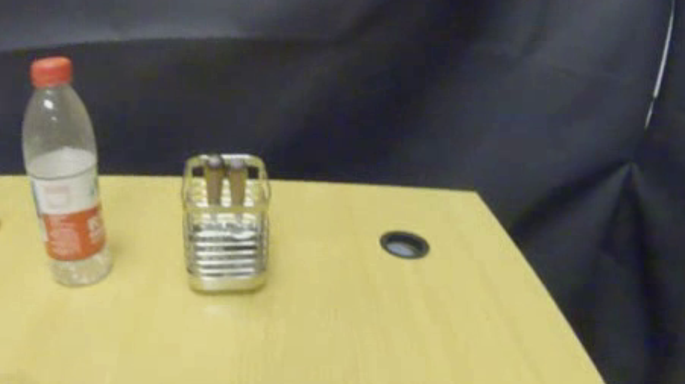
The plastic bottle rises 0.230 meters from the table.
